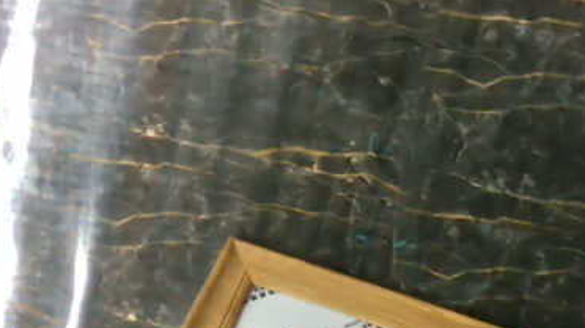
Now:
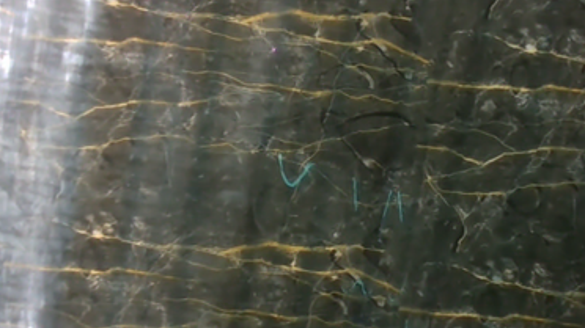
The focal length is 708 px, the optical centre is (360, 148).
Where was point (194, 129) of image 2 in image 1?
[235, 45]
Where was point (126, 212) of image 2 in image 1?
[175, 115]
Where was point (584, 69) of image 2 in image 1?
[577, 5]
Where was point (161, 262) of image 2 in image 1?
[203, 160]
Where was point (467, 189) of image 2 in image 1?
[468, 107]
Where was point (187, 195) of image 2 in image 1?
[228, 102]
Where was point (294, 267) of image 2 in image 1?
[316, 169]
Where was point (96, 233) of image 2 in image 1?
[149, 132]
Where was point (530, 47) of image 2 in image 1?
out of view
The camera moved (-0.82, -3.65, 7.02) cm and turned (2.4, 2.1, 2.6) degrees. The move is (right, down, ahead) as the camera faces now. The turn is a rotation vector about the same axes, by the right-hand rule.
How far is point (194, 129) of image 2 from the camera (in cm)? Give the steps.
Match in image 1: (235, 45)
Lens distortion: small
Corrected for the turn = (235, 45) rotated by (-2.4, -2.1, -2.6) degrees = (205, 81)
Shift in y = 81 - 129 = -48 px
Pixels from centre = 81 - 148 = -67 px
Depth = (focal length * move down - pixels from centre * move ahead) / shift = (708 * (-3.65) - (-67) * 7.02) / (-48) = (-2584.2 - (-470.34)) / (-48) = -2113.86 / (-48) = 44.0 cm
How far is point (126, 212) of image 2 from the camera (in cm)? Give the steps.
Match in image 1: (175, 115)
Lens distortion: small
Corrected for the turn = (175, 115) rotated by (-2.4, -2.1, -2.6) degrees = (147, 154)
Shift in y = 154 - 212 = -58 px
Pixels from centre = 154 - 148 = 6 px
Depth = (focal length * move down - pixels from centre * move ahead) / shift = (708 * (-3.65) - 6 * 7.02) / (-58) = (-2584.2 - 42.12) / (-58) = -2626.32 / (-58) = 45.3 cm
